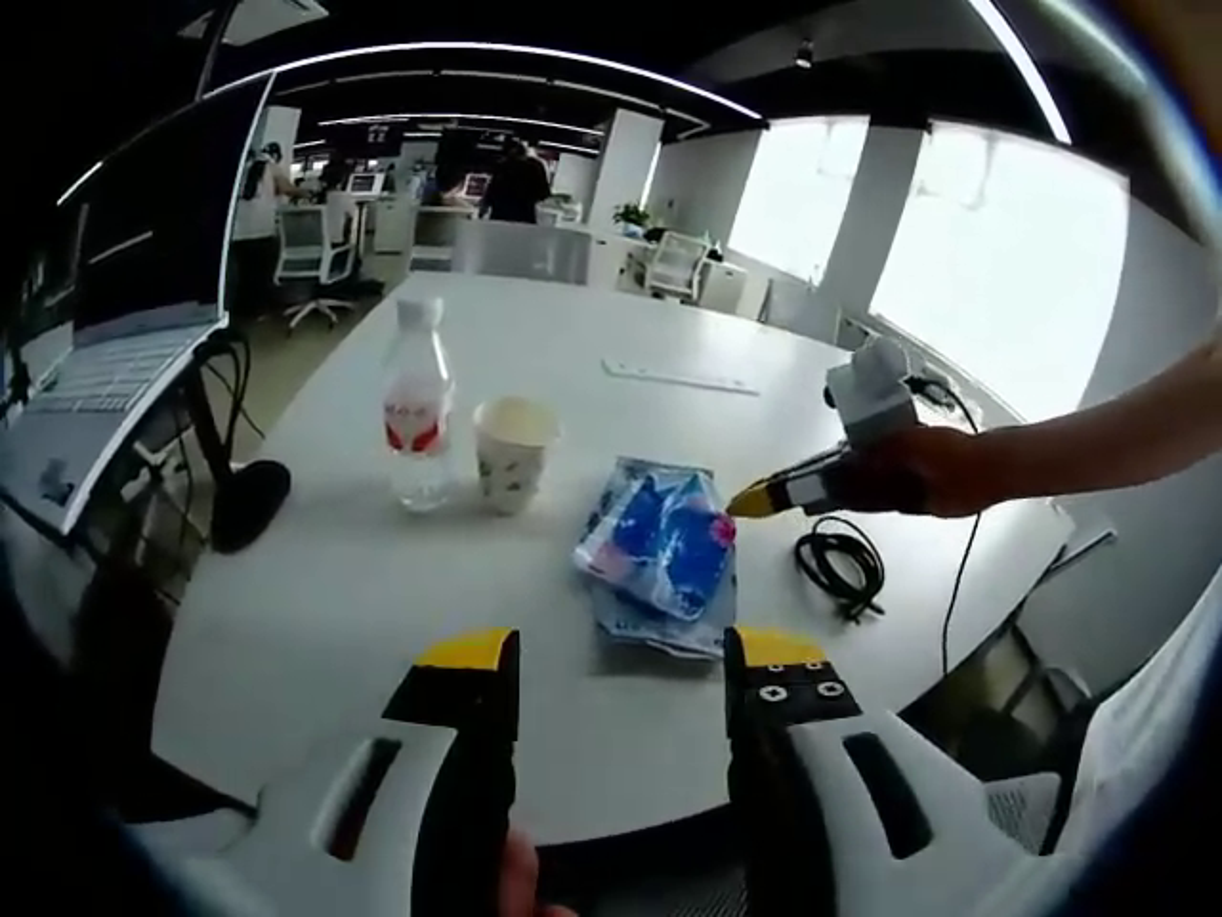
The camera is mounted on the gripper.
Move the bottle at pixel (417, 402), not the camera: which way, horizontally, gets it centred in the image?
a) right b) left
Answer: a) right
Looking through the camera, how would the bottle at pixel (417, 402) have to move, left/right, up/down and forward/back, to end up at the cup at pixel (516, 428)?
a) 5.1 centimeters to the left, 1.4 centimeters down, 8.5 centimeters forward b) 5.1 centimeters to the right, 1.4 centimeters down, 8.5 centimeters forward
Answer: b) 5.1 centimeters to the right, 1.4 centimeters down, 8.5 centimeters forward
